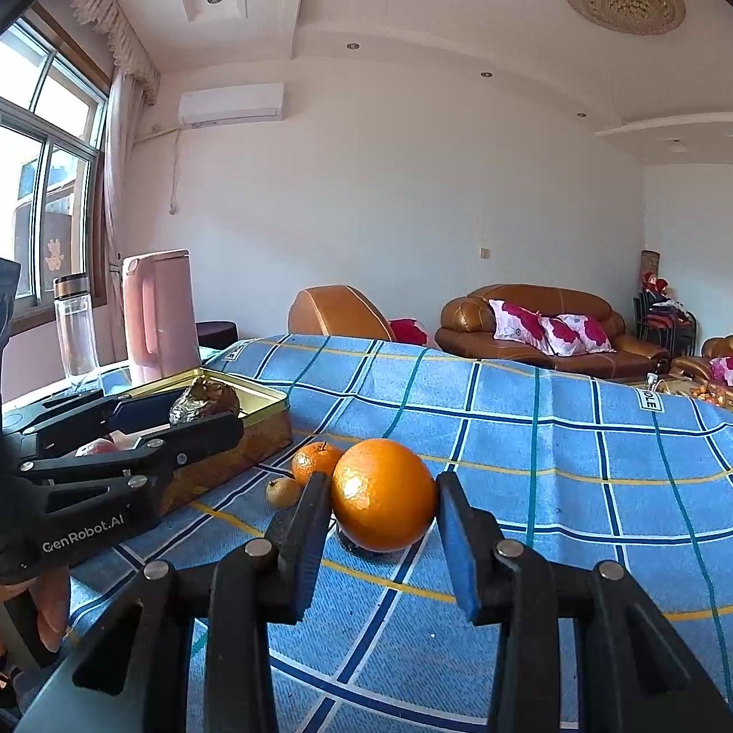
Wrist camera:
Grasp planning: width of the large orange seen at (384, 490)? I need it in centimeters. approx. 3.4 centimeters
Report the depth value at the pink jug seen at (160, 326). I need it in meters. approx. 0.458 meters
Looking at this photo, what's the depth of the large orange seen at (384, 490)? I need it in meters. approx. 0.102 meters
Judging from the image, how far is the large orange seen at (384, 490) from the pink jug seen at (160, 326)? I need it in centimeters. approx. 51.1 centimeters
